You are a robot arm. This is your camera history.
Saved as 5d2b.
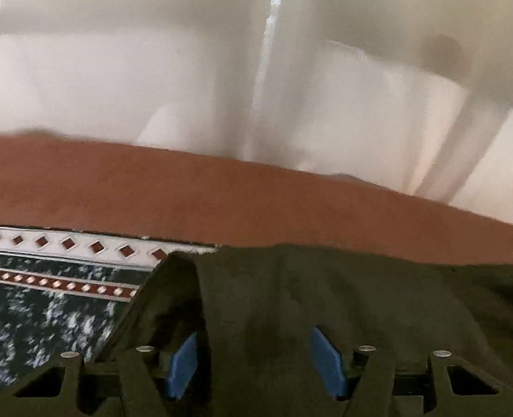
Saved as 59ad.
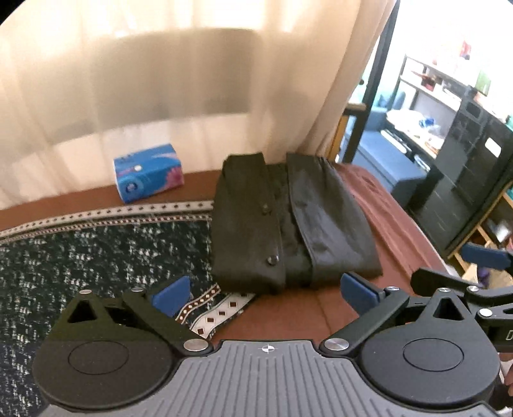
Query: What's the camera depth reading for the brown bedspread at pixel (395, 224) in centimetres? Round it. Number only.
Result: 46
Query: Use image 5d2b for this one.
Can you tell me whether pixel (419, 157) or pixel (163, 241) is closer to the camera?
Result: pixel (163, 241)
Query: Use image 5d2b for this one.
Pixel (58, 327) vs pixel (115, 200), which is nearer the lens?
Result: pixel (58, 327)
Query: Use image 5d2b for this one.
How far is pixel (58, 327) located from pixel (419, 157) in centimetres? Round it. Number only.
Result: 32
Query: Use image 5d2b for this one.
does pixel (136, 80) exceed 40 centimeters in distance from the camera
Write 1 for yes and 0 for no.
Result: 0
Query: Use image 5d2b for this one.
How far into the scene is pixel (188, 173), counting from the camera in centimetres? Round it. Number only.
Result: 29
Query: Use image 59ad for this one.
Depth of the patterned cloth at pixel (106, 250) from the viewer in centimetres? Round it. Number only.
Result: 33
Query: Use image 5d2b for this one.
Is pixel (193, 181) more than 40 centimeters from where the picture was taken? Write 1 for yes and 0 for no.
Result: 0
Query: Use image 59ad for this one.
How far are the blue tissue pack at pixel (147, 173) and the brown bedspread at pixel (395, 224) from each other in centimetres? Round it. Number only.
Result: 51
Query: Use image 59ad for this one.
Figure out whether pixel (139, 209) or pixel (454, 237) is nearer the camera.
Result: pixel (139, 209)
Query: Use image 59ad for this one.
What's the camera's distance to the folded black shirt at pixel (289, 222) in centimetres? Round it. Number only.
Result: 36
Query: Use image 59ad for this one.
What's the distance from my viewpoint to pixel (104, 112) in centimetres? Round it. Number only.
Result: 34
